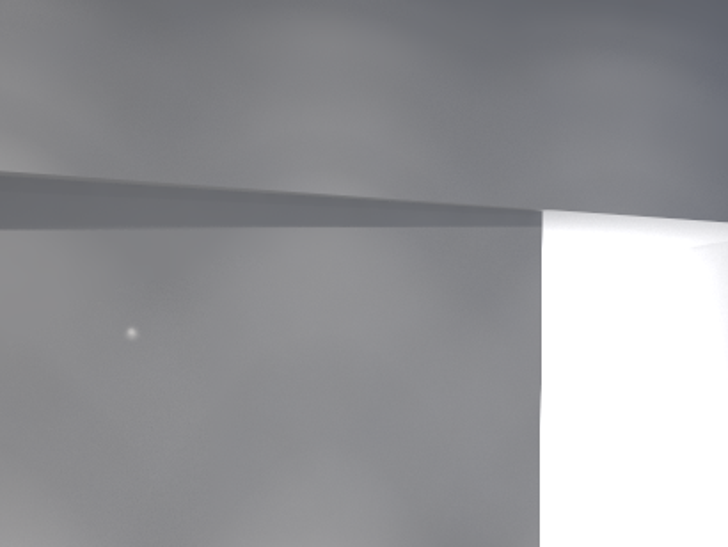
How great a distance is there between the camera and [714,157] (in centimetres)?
500

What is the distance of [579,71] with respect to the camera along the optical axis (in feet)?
15.8

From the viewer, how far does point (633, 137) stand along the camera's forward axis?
488 centimetres

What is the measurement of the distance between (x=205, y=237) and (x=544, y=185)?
106 centimetres

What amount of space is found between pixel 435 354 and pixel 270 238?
598mm

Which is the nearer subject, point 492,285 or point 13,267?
point 13,267

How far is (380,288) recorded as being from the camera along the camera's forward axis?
4.54m

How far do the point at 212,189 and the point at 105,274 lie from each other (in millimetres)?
382

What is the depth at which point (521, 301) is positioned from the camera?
4.71 meters

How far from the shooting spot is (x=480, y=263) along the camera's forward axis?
4671mm

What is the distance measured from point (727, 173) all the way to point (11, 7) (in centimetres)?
227

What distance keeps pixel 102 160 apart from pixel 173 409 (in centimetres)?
69

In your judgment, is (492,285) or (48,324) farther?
(492,285)

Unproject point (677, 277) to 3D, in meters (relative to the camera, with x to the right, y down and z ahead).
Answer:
(1.15, 0.02, 5.78)

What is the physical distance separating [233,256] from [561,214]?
107cm

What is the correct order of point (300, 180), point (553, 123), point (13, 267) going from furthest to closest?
1. point (553, 123)
2. point (300, 180)
3. point (13, 267)

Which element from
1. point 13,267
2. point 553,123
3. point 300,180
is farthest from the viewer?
point 553,123

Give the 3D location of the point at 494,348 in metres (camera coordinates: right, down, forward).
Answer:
(0.39, 0.22, 4.67)

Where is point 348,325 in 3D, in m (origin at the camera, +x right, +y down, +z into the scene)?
(-0.04, 0.15, 4.49)

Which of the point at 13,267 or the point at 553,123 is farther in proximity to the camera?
the point at 553,123

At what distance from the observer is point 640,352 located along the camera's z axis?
19.6 ft

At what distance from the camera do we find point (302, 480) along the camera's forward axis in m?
4.40

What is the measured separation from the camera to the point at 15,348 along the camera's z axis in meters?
4.13
